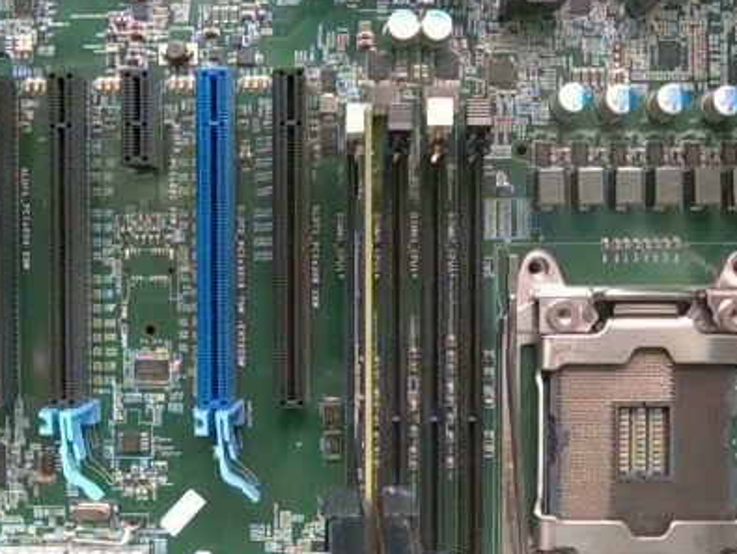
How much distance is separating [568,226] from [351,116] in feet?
0.222

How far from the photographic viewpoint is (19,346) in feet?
0.656

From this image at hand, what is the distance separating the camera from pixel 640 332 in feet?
0.658

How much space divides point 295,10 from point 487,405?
0.398ft

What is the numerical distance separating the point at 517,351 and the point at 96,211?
123 millimetres

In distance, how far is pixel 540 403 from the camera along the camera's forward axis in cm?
20.2

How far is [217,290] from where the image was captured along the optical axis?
0.195 meters

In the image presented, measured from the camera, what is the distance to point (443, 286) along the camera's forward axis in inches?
7.95

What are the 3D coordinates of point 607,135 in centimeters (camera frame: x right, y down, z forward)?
(6.5, -3.9, 20.4)

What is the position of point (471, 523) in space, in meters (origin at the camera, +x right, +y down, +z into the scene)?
(0.028, 0.067, 0.203)

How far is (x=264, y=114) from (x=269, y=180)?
1.8 cm

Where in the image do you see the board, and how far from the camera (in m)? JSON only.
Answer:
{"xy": [165, 36], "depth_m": 0.200}

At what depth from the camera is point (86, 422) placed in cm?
19.7

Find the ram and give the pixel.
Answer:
(370, 316)

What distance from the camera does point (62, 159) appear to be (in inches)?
7.72

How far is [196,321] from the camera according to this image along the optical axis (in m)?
0.197
